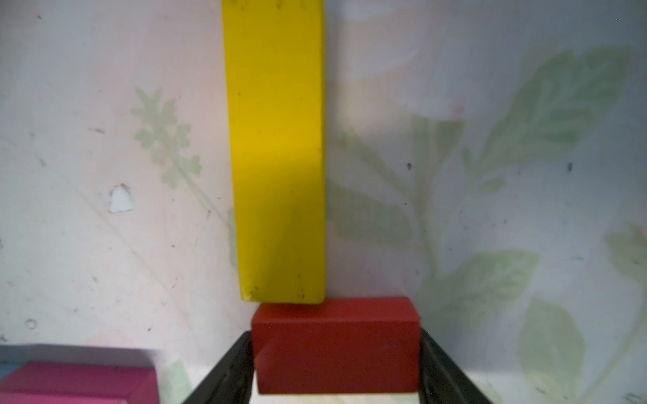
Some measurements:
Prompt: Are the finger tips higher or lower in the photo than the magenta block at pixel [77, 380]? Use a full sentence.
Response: In the photo, the finger tips appear higher than the magenta block at pixel [77, 380].

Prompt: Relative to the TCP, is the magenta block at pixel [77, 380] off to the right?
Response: Nope

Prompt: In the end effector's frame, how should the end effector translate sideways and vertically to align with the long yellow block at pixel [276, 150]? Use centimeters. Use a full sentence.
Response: The sideways and vertical offset from the gripper's axis to the long yellow block at pixel [276, 150] is 1.6 cm to the left and 7.0 cm up.

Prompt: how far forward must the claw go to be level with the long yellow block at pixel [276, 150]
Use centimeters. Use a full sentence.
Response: Along where the gripper points, the separation between its tips and the long yellow block at pixel [276, 150] is 1.0 cm.

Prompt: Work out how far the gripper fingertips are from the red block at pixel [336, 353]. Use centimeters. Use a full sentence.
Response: From the fingertips, the distance to the red block at pixel [336, 353] comes to 1.8 cm.

